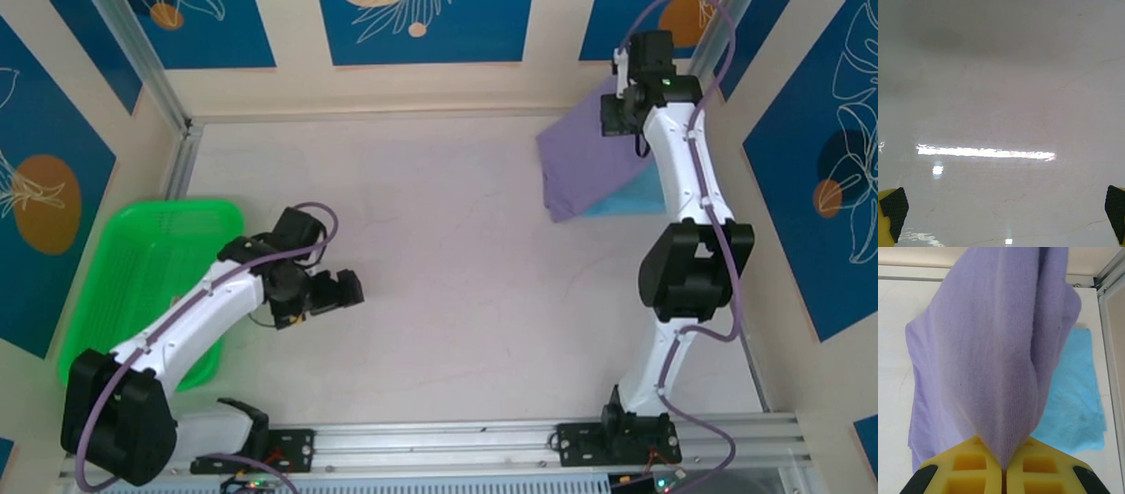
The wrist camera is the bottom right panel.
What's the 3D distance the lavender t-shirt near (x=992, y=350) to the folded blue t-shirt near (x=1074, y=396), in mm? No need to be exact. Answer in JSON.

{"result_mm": 277}

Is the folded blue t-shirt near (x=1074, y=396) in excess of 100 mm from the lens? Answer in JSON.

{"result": true}

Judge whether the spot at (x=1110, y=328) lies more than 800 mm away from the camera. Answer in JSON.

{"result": false}

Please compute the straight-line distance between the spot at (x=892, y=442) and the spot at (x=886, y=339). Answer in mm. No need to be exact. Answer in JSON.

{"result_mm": 155}

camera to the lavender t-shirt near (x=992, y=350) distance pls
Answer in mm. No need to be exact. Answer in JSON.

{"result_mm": 75}

